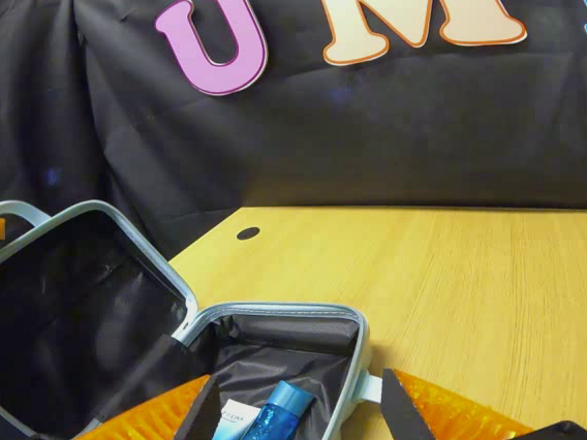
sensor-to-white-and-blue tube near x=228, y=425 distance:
30 cm.
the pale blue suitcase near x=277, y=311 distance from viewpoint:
38 cm.
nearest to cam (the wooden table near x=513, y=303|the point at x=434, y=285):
The wooden table near x=513, y=303.
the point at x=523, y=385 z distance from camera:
24 cm.
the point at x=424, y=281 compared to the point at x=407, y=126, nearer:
The point at x=424, y=281.
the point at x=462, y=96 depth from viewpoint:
49 cm.
